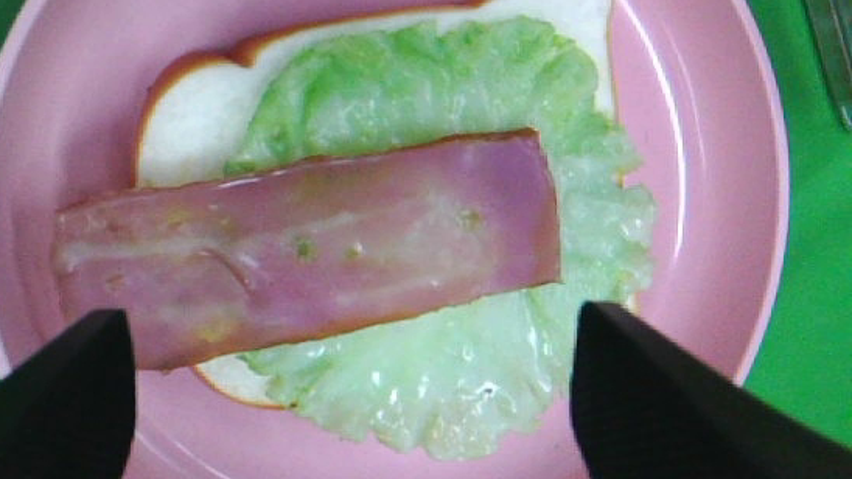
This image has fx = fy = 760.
Seen from the wrist camera, the bread slice seen at (204, 100) is offset from the fingertips by 0.03 m to the left.
Along the gripper's pointing direction, the lettuce seen at (442, 380) lies ahead of the fingertips by 0.07 m.
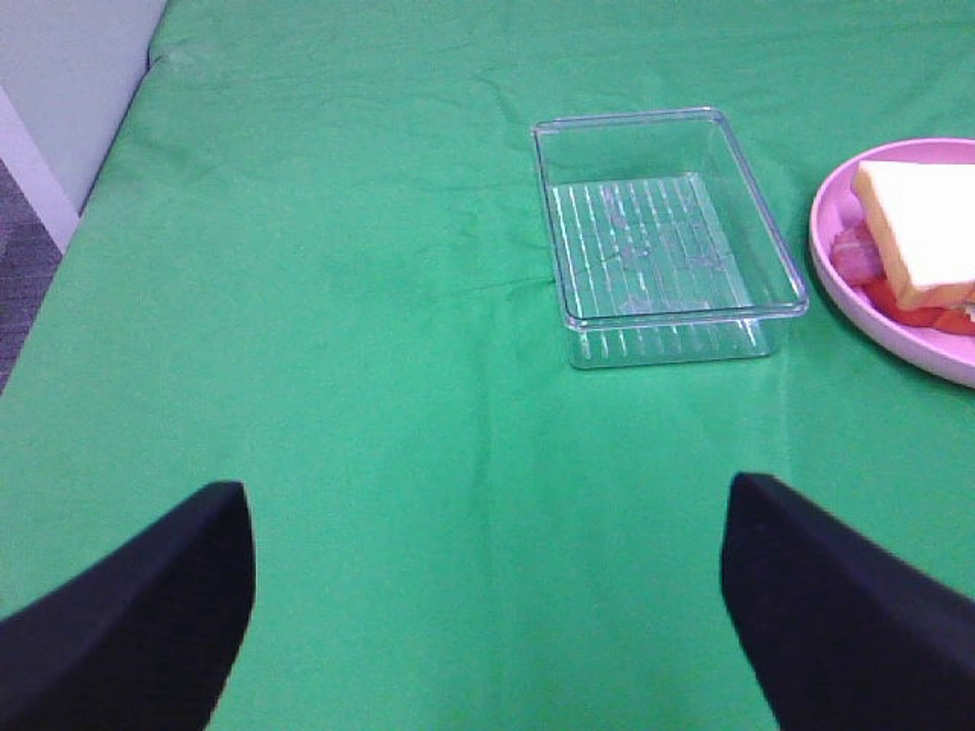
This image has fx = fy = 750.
Seen from the wrist camera, the plate seen at (942, 354) is offset from the fingertips by 0.25 m to the right.
Along the gripper's pointing direction, the plate seen at (942, 354) lies ahead of the fingertips by 0.28 m.
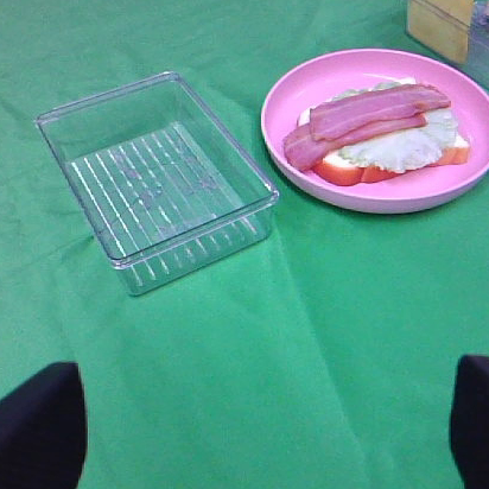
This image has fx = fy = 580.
Seen from the wrist camera, the bacon seen at (335, 118) is offset from the fingertips by 0.07 m to the right.
Along the gripper's pointing direction, the bacon seen at (335, 118) lies ahead of the fingertips by 0.42 m.
